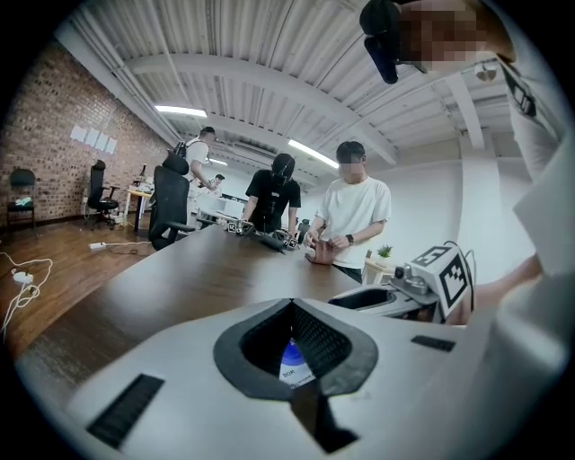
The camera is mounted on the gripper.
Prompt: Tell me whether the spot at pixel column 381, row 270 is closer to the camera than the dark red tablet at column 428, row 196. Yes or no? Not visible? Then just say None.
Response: None

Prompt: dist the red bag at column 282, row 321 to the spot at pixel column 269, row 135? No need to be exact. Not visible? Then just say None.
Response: None

